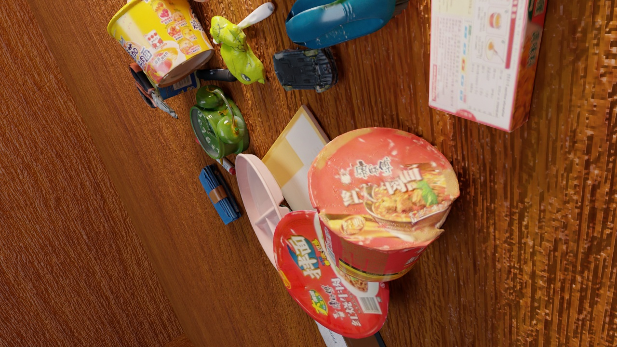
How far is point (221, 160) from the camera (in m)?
0.904
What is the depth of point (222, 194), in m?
0.973
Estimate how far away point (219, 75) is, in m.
0.725
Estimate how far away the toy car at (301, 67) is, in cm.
51.3
